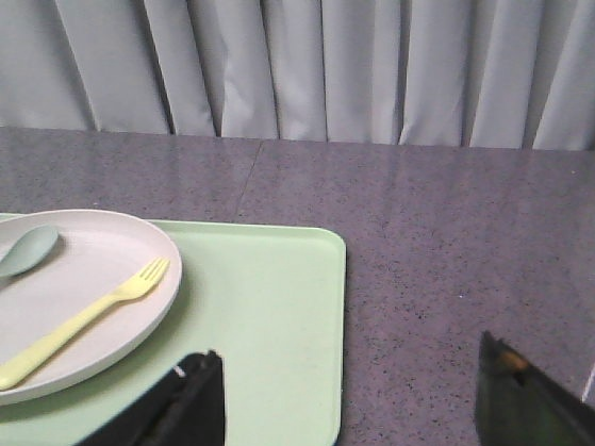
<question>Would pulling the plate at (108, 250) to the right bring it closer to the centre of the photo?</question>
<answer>yes</answer>
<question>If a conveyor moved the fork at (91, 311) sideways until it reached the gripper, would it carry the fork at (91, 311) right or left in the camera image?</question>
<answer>right</answer>
